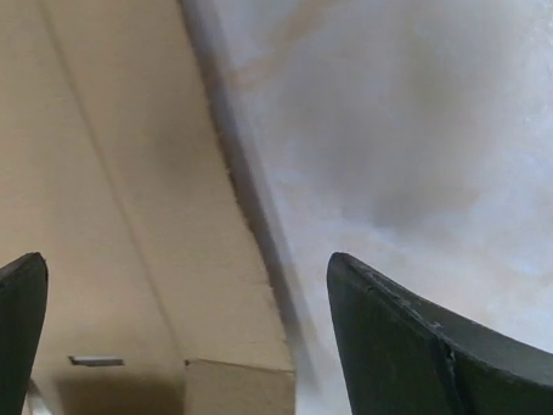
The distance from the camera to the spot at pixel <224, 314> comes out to 20 cm.
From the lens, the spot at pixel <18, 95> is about 17 cm away.
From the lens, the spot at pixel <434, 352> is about 9 cm away.
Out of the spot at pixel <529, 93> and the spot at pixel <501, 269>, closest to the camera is the spot at pixel <529, 93>.
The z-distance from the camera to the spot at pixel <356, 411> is 13 cm.
